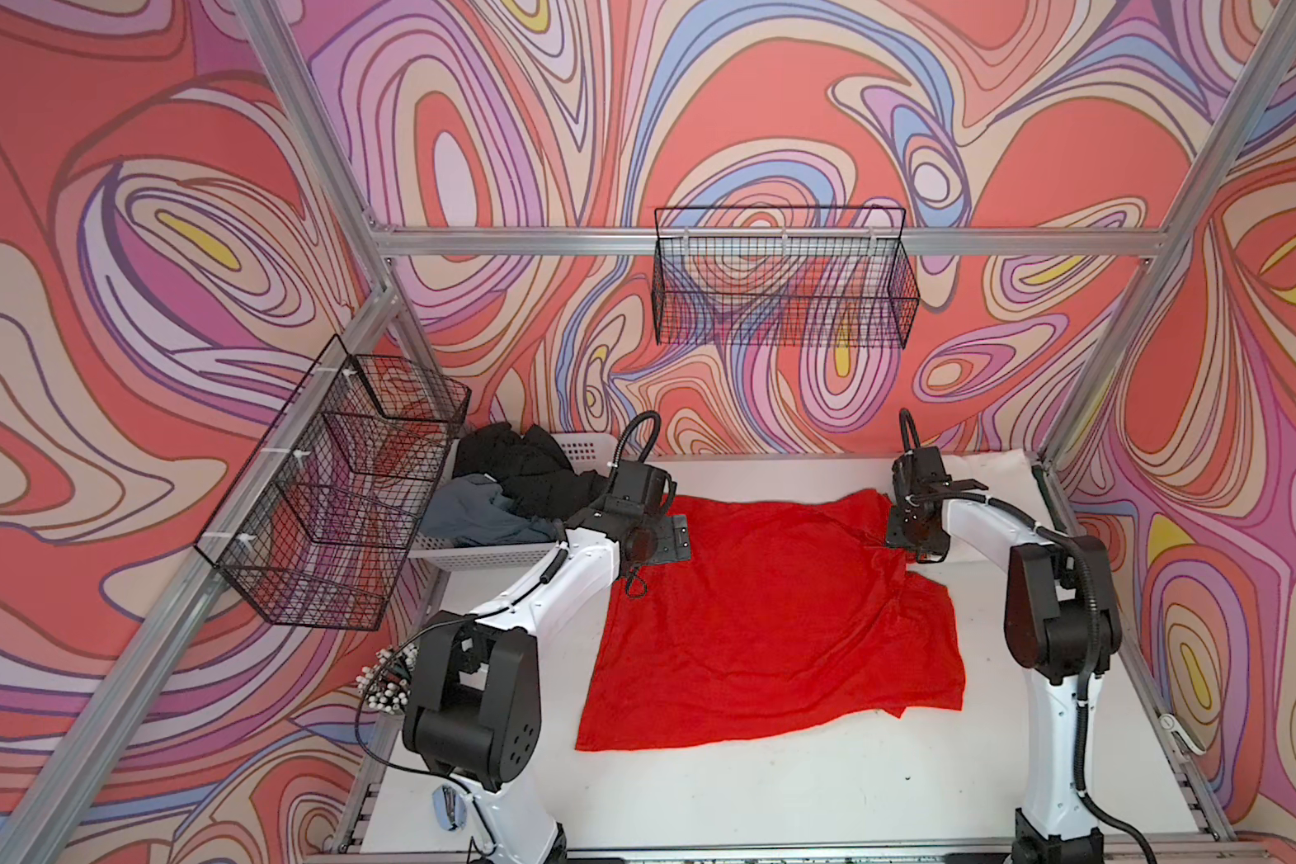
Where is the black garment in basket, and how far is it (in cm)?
(534, 470), 107.9 cm
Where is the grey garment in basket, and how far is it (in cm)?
(471, 512), 101.0 cm
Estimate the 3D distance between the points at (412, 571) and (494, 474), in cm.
22.0
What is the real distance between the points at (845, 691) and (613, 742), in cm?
34.8
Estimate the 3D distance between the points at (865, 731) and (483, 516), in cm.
69.6
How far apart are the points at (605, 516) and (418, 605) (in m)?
0.585
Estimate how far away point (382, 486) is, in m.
0.961
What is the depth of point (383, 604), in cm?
66.3
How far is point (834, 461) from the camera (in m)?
1.277
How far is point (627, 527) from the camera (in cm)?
66.9
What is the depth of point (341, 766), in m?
0.849
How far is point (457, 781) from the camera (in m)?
0.511
